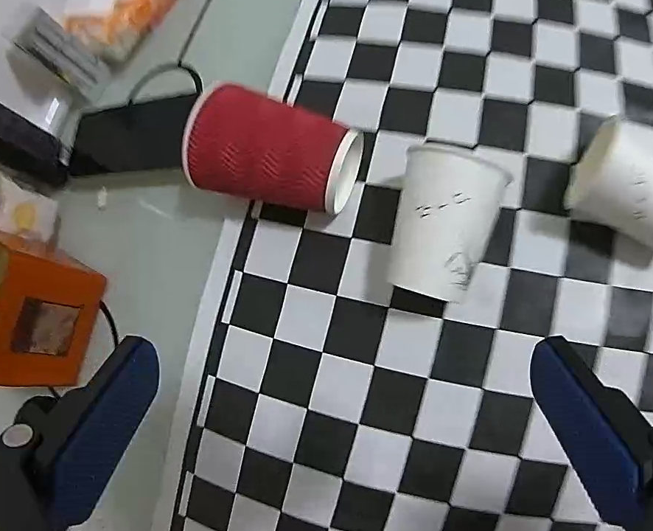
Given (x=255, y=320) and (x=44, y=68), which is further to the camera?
(x=44, y=68)

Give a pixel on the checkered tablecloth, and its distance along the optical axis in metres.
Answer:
[486,445], 0.289 metres

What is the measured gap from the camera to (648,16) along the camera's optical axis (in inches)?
11.72

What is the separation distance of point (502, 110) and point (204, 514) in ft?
1.355

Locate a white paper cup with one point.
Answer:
(442,223)

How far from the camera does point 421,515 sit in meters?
0.291

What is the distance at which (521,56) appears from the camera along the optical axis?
12.91 inches

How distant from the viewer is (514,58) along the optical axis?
0.329m

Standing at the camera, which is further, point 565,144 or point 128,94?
point 128,94

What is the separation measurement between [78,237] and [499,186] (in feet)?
1.299

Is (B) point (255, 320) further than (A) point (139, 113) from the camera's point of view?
No

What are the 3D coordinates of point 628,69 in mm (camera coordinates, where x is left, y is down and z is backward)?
(-261, -160, -299)

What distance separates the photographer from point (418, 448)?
0.991 feet

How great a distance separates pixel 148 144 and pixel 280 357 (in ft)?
0.740

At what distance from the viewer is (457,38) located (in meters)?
0.346

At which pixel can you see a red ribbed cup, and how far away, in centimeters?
[269, 147], 29.3 centimeters

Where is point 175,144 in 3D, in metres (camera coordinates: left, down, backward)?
(0.135, -0.104, -0.375)

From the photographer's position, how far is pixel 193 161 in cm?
30.6

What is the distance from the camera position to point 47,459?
0.071 meters

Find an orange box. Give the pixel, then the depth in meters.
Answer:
(26, 319), 0.313 meters

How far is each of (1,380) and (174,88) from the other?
0.327 m
